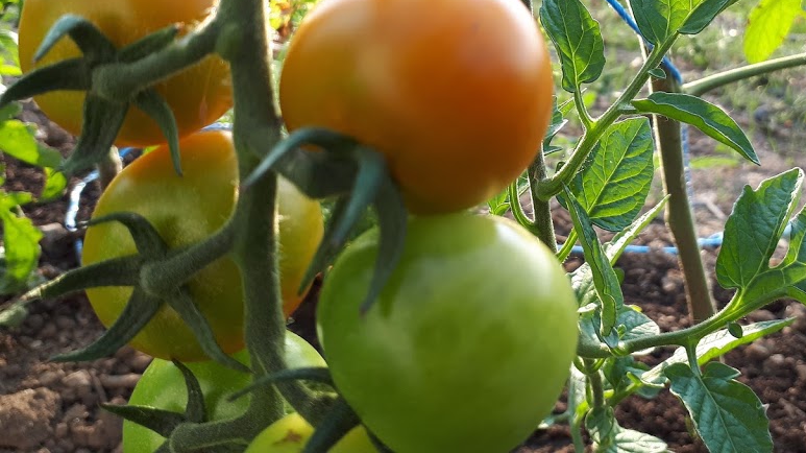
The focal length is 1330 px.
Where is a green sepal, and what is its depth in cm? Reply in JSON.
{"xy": [387, 239], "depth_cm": 29.9}
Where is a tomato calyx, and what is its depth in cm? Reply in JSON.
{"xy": [142, 289], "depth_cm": 34.3}
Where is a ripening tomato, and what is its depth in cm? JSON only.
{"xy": [425, 79], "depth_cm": 30.6}
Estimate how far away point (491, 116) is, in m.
0.312
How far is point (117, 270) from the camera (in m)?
0.347
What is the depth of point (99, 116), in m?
0.336
